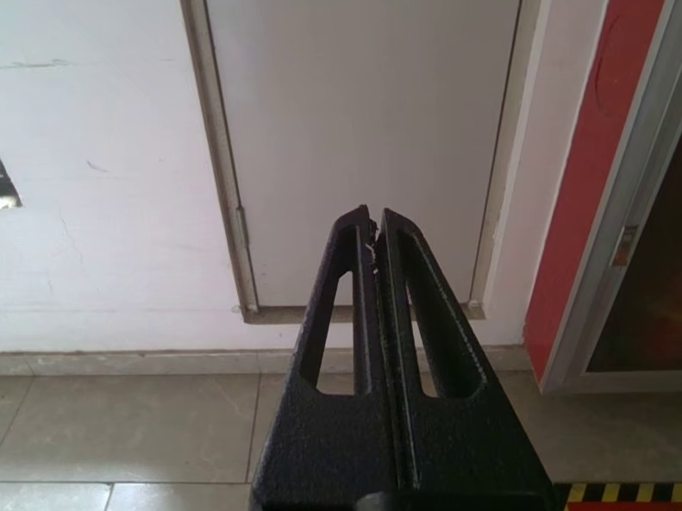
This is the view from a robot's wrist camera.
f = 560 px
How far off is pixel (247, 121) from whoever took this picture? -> 101.9 centimeters.
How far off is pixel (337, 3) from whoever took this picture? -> 88.1 centimeters.
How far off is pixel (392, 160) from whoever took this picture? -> 107.3 centimeters.
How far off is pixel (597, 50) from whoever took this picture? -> 88.7 centimeters.
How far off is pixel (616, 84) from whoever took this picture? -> 82.8 centimeters.
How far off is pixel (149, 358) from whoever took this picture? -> 141.3 centimeters.
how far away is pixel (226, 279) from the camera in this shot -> 125.1 centimeters.
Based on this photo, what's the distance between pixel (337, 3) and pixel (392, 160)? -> 31.0 centimeters.
